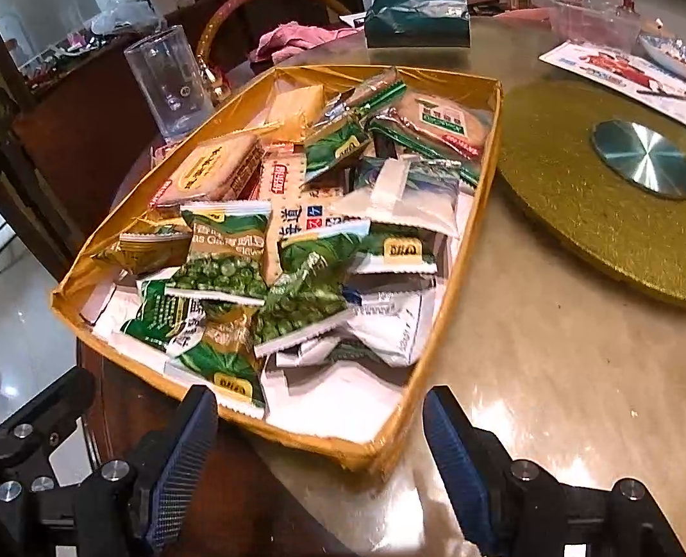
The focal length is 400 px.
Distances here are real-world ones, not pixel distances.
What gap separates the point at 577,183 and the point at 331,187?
7.75 inches

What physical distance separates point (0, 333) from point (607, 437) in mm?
2168

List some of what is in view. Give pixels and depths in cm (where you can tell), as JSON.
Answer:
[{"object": "gold tray", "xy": [376, 452], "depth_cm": 12.3}, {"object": "clear plastic cup", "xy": [168, 80]}, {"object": "gold turntable disc", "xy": [639, 195], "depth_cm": 25.0}]

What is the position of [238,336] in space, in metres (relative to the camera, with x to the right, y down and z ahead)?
(-0.047, 0.026, 0.174)

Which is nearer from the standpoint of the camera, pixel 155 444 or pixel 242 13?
pixel 155 444

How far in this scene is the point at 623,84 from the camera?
14.27 inches

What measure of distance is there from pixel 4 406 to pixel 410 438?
5.692ft

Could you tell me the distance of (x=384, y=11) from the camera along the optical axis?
434 millimetres

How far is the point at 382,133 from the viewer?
260mm

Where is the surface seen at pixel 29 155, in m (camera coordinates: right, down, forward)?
(-0.910, -0.373, 0.849)

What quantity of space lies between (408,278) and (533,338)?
9.1 centimetres

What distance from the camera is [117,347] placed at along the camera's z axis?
18.3cm

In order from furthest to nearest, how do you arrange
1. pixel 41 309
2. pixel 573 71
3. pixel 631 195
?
1. pixel 41 309
2. pixel 573 71
3. pixel 631 195

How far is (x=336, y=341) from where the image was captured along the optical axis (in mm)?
173

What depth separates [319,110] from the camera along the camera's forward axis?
1.047 feet

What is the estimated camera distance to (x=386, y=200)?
0.636 feet

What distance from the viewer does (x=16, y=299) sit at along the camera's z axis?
1.503 metres

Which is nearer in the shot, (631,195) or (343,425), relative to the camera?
(343,425)
